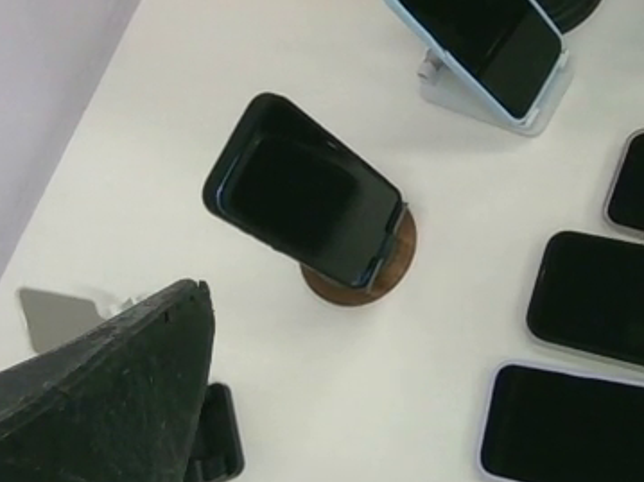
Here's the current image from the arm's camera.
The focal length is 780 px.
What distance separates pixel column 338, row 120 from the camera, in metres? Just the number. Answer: 0.636
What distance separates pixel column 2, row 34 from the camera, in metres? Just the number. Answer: 0.719
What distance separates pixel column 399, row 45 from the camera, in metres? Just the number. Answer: 0.634
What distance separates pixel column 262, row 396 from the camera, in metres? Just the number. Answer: 0.579
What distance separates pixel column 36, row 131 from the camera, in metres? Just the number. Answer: 0.767
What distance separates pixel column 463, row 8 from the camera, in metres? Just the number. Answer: 0.469
